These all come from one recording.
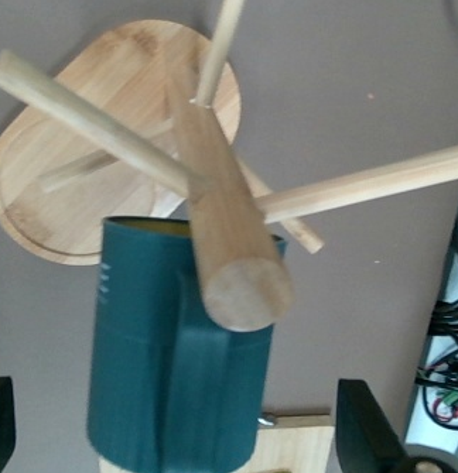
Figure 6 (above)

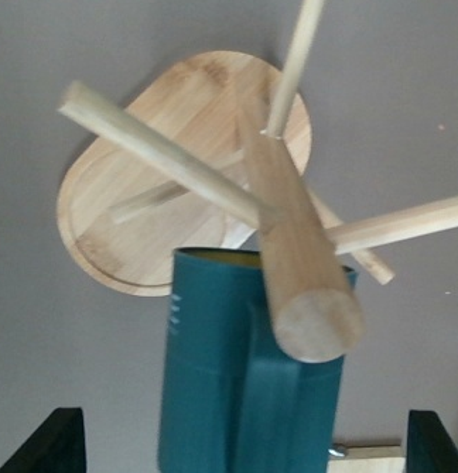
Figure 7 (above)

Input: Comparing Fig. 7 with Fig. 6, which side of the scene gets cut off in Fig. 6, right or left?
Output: left
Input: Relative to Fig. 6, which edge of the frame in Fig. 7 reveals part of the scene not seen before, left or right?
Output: left
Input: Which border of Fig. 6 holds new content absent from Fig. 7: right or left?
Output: right
